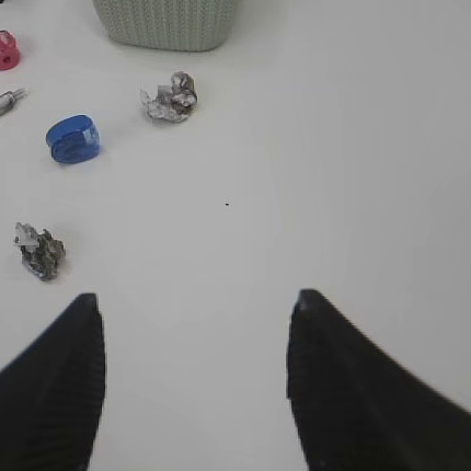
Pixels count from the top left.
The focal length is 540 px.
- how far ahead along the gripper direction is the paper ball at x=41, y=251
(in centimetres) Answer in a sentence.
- The paper ball at x=41, y=251 lies ahead of the gripper tips, along the gripper axis, by 22 centimetres.
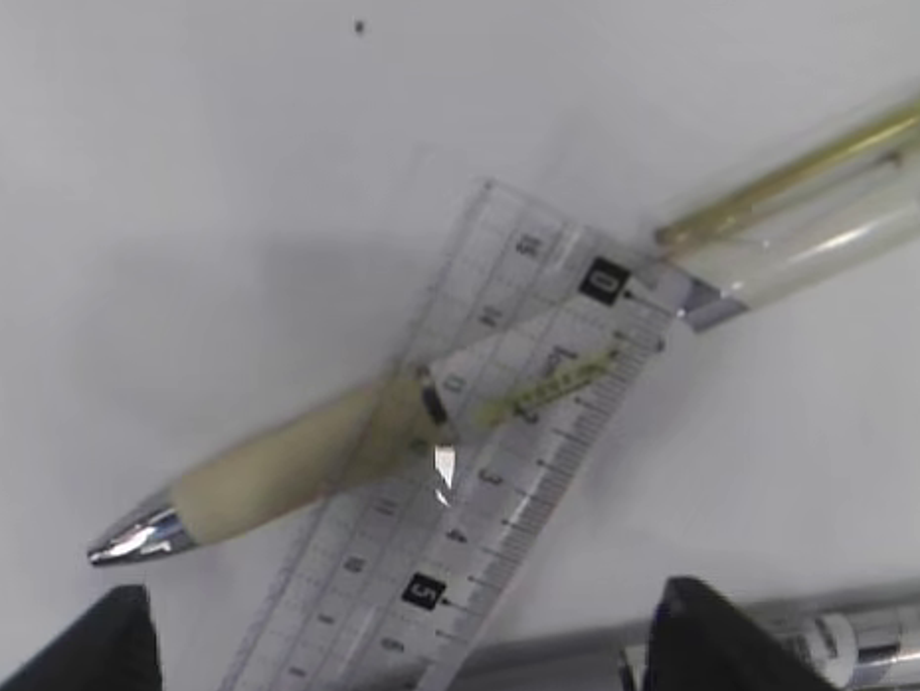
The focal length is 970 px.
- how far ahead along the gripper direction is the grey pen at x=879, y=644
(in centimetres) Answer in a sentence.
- The grey pen at x=879, y=644 lies ahead of the gripper tips, along the gripper axis, by 2 centimetres.
